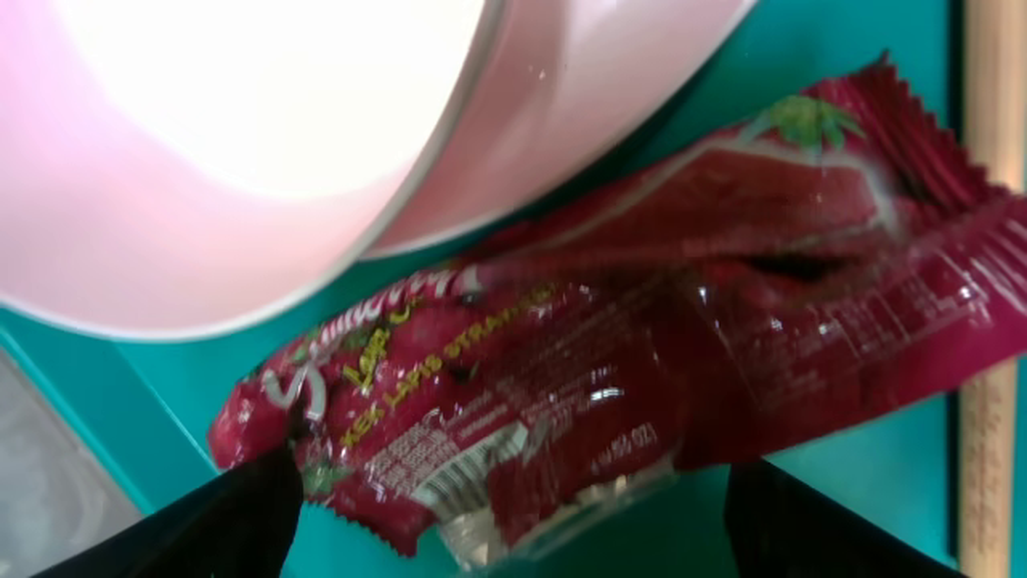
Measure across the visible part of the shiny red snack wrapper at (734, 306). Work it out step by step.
Actual span ≈ 12.5 cm
Edges: (319, 503), (989, 186)
Span in the image = √((989 - 319)² + (503 - 186)²) = 741 px
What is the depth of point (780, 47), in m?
0.082
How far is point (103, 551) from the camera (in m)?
0.058
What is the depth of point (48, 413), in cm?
15.0
